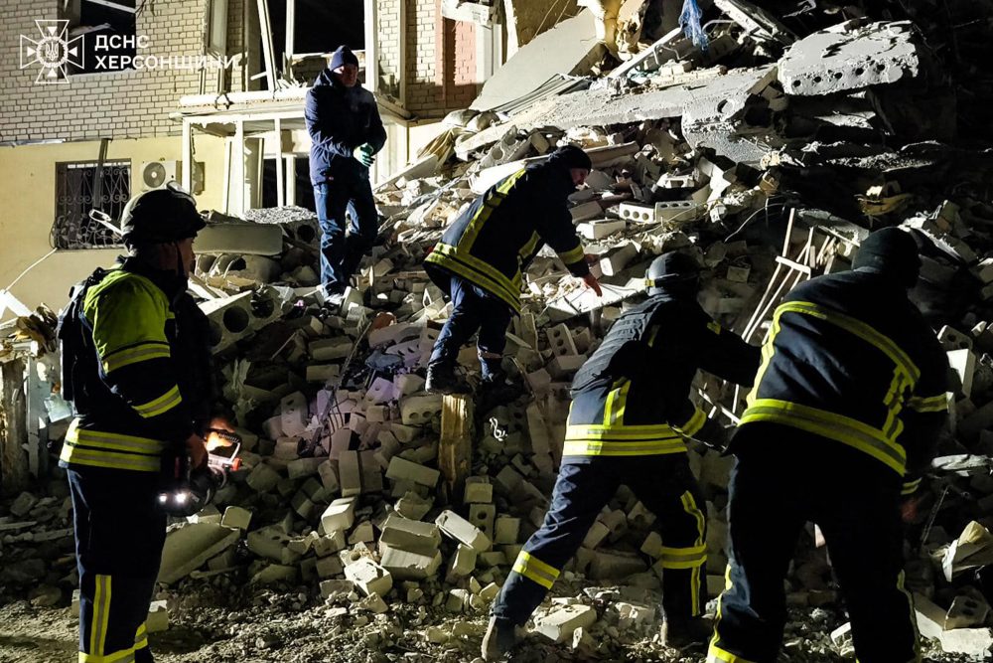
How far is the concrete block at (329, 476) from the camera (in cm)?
480.9
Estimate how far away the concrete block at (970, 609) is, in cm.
360.0
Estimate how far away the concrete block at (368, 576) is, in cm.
397.9
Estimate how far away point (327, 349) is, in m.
5.67
